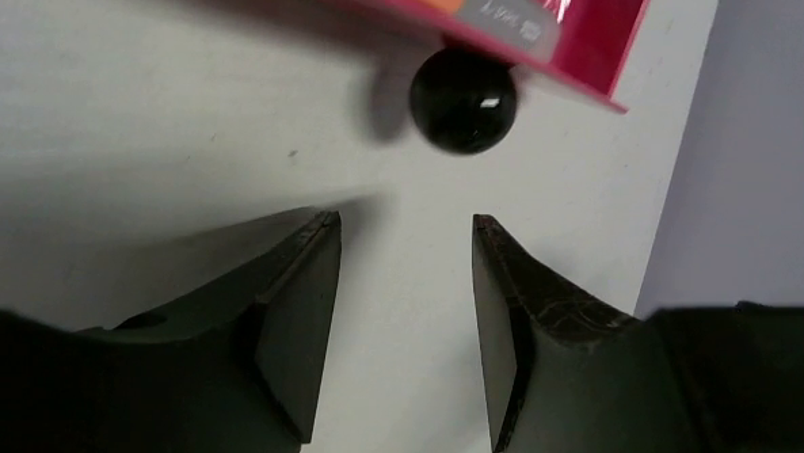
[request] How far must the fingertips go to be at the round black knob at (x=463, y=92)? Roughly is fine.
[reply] 0.04 metres
